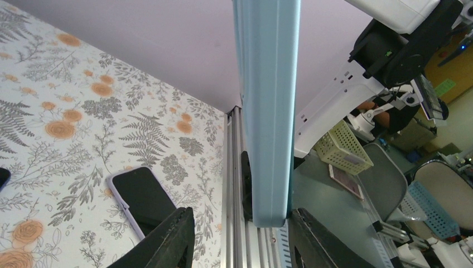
Which way does the phone case near (122, 203) need to move relative to the camera to reach the light blue case near (266, 19), farther or closer?
=> closer
left or right: which way must the phone case near (122, 203) be moved to line up with the gripper?
=> right
To get to the phone case near (122, 203), must the light blue case near (266, 19) move right or left in the picture?
=> left
Which vertical direction in the image is the phone case near (122, 203) from the light blue case near (266, 19)? Answer up or down.
=> down
